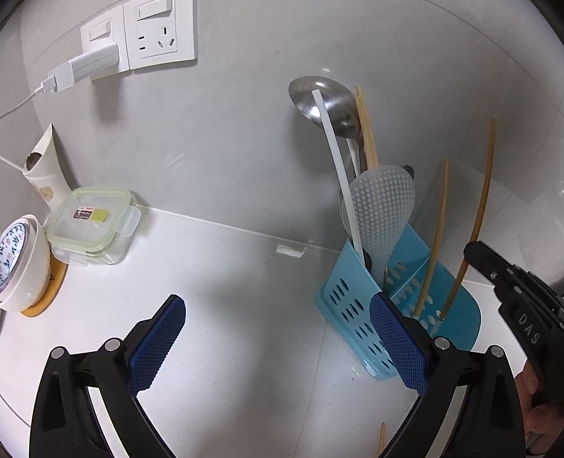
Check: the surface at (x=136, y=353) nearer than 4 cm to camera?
No.
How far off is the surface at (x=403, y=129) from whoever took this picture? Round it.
18 cm.
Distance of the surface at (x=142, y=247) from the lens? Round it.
31 cm.
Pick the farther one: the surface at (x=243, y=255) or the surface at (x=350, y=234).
The surface at (x=243, y=255).
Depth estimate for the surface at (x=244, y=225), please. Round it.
34 cm.
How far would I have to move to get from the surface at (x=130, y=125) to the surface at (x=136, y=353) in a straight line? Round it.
29 cm.
